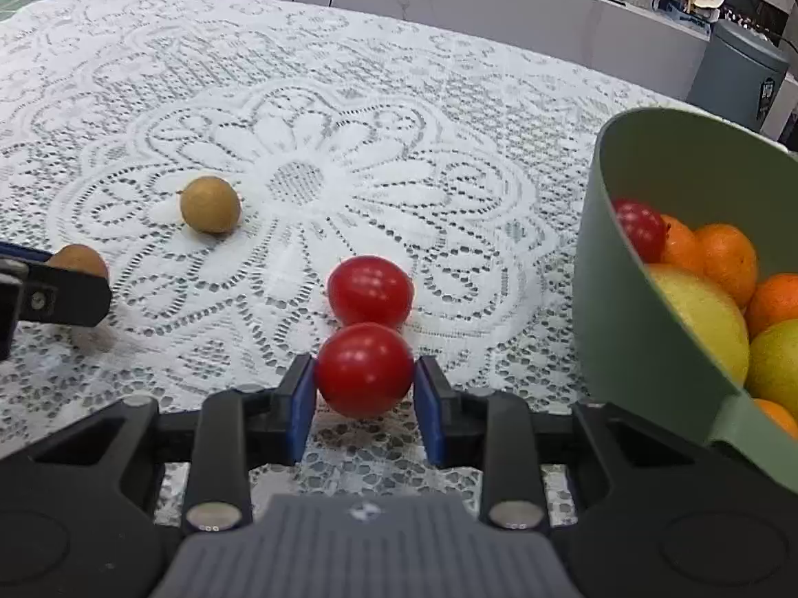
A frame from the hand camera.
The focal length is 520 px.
Prompt: To get the red tomato at (x=364, y=367) over to the green bowl at (x=693, y=165), would it have to move closer to the camera or farther from the camera?
Response: farther

Prompt: The green bowl at (x=693, y=165) stays put; if you carried the red tomato at (x=364, y=367) there, would you move it right or left across the image?
Response: right

Prompt: I'm curious, is the red tomato at (x=364, y=367) wider than 6 cm?
Response: Nope

